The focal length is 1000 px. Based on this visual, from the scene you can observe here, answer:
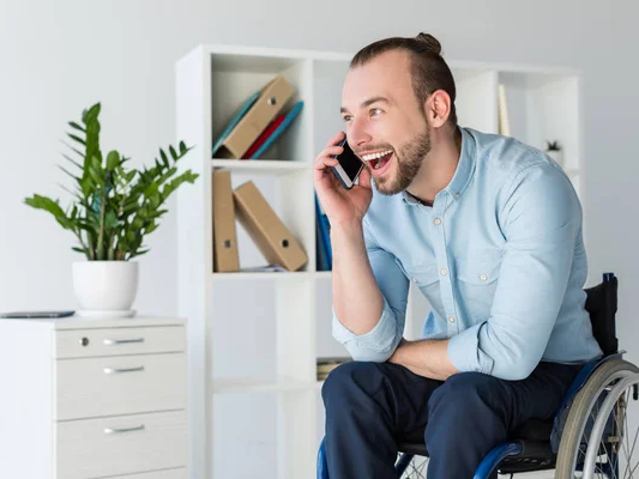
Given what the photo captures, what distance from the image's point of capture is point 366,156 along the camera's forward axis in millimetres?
1998

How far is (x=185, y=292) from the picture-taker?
3.28 metres

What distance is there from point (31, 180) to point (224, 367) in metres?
1.07

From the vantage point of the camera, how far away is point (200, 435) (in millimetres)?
3120

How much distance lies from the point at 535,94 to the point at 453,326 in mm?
1886

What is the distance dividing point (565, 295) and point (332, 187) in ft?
1.71

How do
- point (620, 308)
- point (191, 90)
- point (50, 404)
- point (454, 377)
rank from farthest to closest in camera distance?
point (620, 308)
point (191, 90)
point (50, 404)
point (454, 377)

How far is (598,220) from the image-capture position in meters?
4.74

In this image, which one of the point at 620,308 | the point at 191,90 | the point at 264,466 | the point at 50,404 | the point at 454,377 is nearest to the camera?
the point at 454,377

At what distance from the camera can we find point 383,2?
4356mm

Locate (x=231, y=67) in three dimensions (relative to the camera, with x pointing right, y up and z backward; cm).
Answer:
(-29, 56, -326)

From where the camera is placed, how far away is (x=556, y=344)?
6.58 feet

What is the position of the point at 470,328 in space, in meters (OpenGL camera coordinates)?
(0.29, -0.17, -1.92)

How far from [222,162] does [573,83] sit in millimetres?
1334

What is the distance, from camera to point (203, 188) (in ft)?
10.1

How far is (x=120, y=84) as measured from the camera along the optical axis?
3.85m

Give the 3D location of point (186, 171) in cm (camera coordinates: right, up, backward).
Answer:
(-40, 20, -297)

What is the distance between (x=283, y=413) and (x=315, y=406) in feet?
0.62

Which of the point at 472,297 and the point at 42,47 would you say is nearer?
the point at 472,297

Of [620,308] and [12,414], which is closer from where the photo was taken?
[12,414]

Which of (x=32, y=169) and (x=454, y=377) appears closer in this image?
(x=454, y=377)

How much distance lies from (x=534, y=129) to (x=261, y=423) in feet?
5.65

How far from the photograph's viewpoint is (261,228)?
3.16 m
